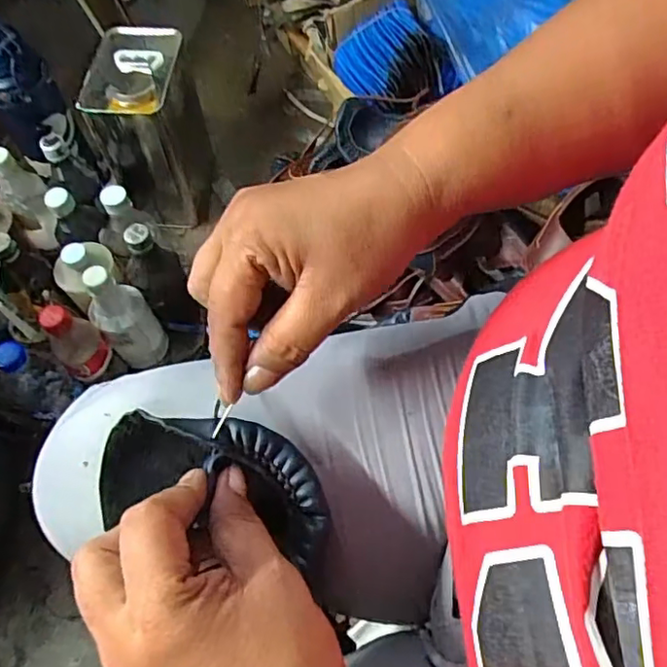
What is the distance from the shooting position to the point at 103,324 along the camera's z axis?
71.2 centimetres

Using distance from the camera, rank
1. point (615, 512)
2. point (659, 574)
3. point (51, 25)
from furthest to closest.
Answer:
point (51, 25) > point (615, 512) > point (659, 574)

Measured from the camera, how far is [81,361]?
2.311ft

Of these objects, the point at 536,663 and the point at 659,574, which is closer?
the point at 659,574

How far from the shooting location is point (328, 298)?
24.5 centimetres

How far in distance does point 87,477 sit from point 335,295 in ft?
0.555

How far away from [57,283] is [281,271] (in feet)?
1.939

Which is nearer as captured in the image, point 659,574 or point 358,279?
point 659,574

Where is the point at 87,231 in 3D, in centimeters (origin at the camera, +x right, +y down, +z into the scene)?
(-32.2, -13.3, 77.7)

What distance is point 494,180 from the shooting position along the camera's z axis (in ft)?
0.856

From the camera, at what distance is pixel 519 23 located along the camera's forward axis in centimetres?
61.3

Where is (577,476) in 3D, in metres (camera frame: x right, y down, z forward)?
(0.074, 0.044, 0.181)

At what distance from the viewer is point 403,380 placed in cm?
31.6

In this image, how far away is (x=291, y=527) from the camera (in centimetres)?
27.4

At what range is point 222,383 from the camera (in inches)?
10.38

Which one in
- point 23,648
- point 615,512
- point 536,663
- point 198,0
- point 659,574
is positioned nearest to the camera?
point 659,574

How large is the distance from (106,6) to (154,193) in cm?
27.4

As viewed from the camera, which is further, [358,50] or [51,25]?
[51,25]

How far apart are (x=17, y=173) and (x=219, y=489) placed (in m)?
0.694

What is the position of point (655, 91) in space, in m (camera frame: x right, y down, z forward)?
(0.137, -0.102, 0.252)

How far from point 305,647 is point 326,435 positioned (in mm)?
113

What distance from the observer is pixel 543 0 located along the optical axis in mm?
578

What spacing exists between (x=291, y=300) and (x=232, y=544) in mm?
102
